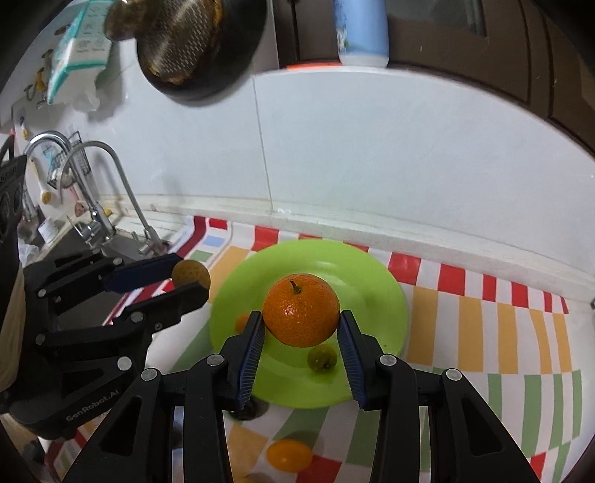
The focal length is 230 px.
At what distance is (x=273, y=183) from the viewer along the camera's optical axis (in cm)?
31.3

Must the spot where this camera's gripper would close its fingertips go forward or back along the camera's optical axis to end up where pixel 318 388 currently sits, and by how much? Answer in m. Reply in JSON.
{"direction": "forward", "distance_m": 0.053}

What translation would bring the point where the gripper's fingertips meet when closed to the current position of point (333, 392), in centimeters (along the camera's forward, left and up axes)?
(4.8, -2.8, -8.5)

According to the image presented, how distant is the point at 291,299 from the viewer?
110 mm

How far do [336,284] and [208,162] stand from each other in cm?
26.8

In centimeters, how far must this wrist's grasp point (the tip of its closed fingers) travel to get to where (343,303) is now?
14.1

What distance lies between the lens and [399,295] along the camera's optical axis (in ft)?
0.793

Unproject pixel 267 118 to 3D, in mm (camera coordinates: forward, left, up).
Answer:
(246, 41, 171)

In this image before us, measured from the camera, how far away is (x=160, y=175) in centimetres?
37.8

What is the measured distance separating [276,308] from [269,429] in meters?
0.145

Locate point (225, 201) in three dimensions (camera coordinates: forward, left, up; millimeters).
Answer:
(365, 127, 92)

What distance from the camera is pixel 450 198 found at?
233 mm

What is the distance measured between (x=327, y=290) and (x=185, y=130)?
0.340m

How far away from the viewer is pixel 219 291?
0.877 feet

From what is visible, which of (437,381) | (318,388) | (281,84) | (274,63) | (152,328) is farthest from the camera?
(274,63)

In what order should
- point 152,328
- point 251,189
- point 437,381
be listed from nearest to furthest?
point 437,381, point 152,328, point 251,189

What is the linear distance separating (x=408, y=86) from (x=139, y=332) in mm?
292

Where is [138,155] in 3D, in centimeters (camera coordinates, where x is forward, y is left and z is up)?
(35.7, 34.2, 21.2)

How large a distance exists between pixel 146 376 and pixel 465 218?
337 mm

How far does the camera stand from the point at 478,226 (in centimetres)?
23.7

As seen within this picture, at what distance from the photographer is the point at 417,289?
0.269 meters

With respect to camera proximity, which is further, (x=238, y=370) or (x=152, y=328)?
(x=152, y=328)

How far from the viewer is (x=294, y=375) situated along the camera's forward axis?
19.8 centimetres

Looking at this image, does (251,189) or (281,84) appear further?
(251,189)

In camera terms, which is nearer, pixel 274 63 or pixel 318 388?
pixel 318 388

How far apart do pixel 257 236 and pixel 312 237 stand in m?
0.088

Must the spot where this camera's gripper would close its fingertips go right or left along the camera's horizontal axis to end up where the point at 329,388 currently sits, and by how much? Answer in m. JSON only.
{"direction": "right", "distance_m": 0.024}
